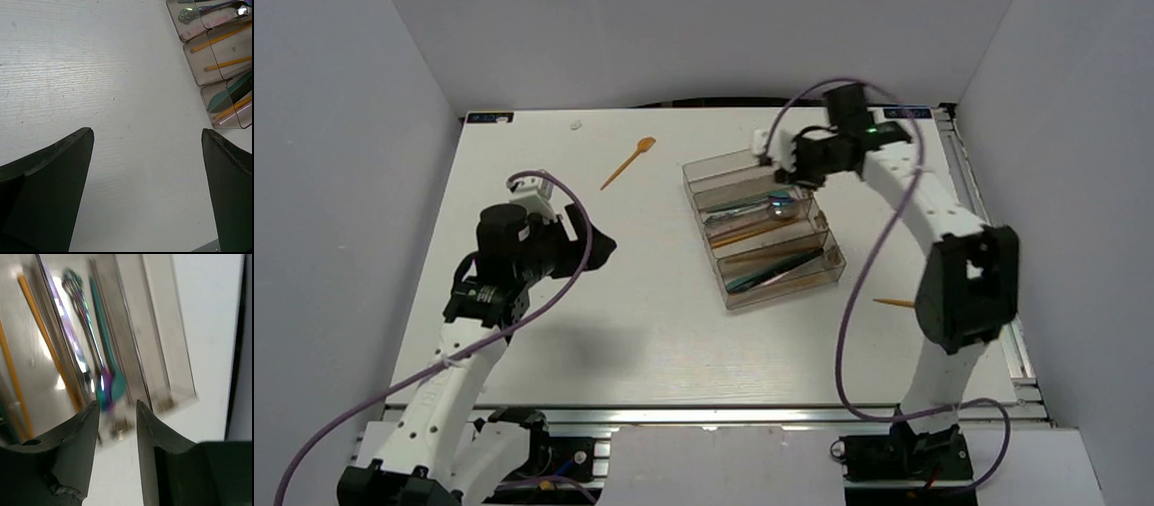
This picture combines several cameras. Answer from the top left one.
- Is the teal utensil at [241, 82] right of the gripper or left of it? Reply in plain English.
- Relative to the end effector, the teal utensil at [241, 82] falls on the right.
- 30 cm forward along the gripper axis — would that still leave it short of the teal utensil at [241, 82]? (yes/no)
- no
